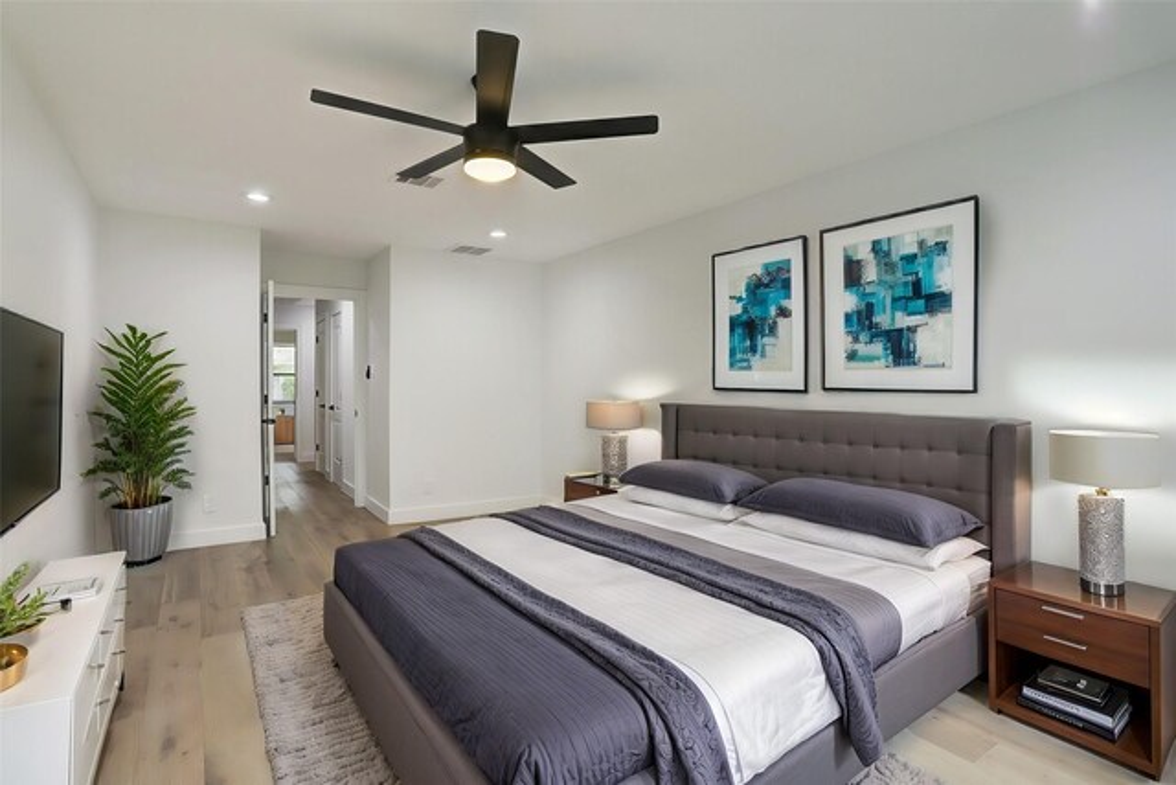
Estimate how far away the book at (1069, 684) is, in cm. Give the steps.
Endpoints: (1037, 672), (1108, 697)
Actual size: about 29.7 cm
Apparent size = sqrt((1108 - 1037)^2 + (697 - 672)^2) = 75 px
Focal length: about 580 px
Distance = focal length * actual size / apparent size = 580 * 29.7 / 75 = 229.7 cm
